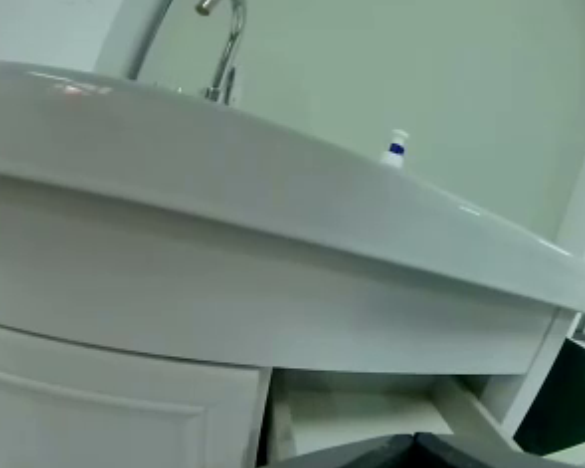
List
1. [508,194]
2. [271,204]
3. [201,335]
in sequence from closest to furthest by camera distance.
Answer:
1. [271,204]
2. [201,335]
3. [508,194]

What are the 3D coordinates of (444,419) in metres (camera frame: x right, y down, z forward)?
(0.184, 0.243, 0.306)

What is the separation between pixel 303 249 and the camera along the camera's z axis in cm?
18.2

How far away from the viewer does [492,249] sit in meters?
0.16

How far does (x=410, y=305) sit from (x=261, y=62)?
74.1 cm

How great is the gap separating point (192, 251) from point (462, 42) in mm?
1018

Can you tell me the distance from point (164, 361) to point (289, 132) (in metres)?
0.15

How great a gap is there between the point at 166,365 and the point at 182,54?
2.480 feet

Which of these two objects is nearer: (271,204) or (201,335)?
(271,204)

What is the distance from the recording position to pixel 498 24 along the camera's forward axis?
0.78 meters

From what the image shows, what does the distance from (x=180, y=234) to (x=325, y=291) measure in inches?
3.54

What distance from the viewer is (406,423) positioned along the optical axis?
11.69 inches

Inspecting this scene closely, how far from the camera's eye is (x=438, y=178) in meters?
0.85

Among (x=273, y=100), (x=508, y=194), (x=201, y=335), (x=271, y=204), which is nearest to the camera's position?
(x=271, y=204)

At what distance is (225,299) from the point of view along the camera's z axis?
0.600 feet

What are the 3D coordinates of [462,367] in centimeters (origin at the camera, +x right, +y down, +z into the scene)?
(14.4, 11.7, 21.6)

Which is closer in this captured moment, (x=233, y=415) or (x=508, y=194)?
(x=233, y=415)

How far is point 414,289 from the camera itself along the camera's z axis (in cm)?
19.5

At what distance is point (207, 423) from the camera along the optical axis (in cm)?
19.5

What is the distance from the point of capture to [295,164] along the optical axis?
139 millimetres

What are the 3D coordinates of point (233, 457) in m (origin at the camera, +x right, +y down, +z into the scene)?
(-0.058, 0.164, 0.202)

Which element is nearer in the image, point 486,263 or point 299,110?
point 486,263

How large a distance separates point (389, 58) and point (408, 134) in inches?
8.61
